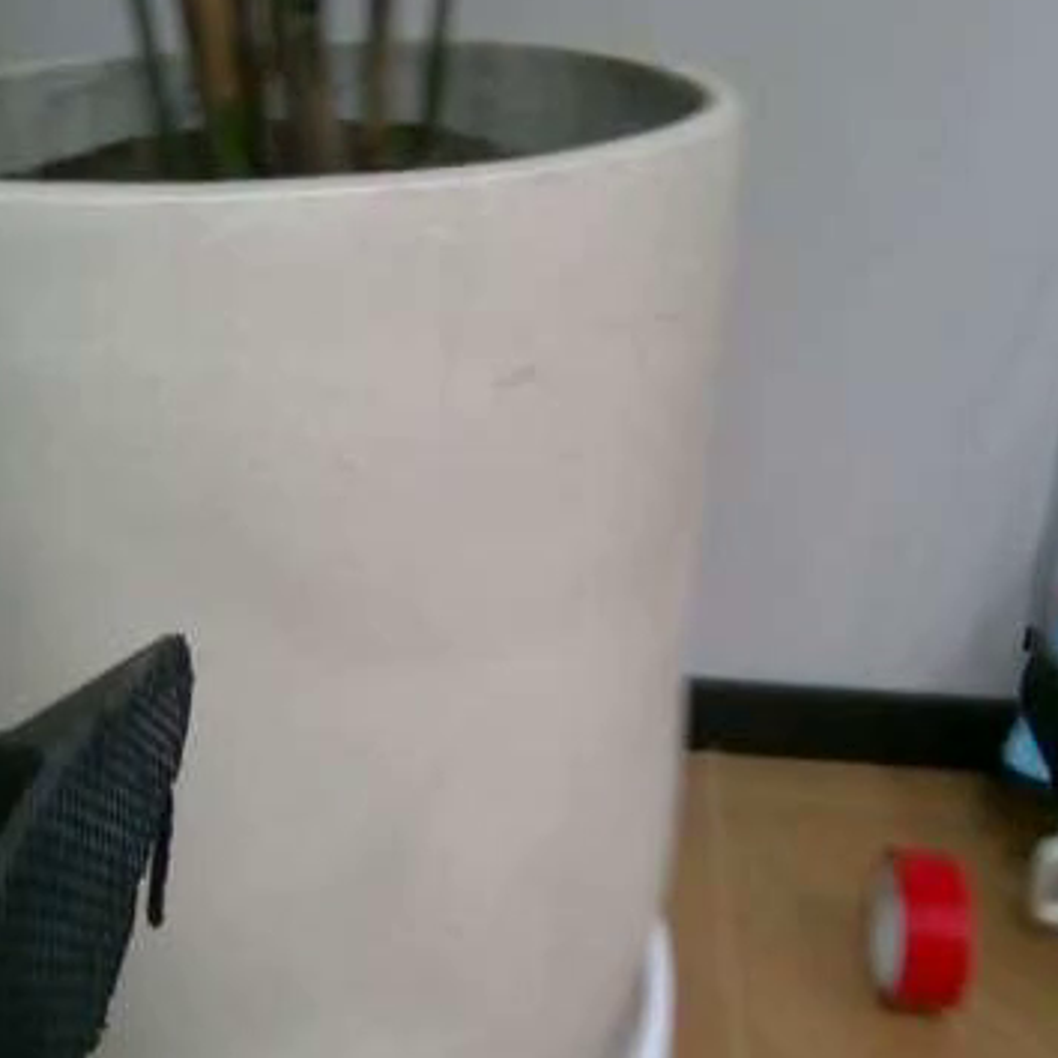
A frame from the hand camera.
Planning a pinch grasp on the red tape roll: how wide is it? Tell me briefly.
The real width of the red tape roll is roughly 7.8 cm.
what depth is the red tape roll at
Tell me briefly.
The z-distance from the camera to the red tape roll is 69.1 cm.
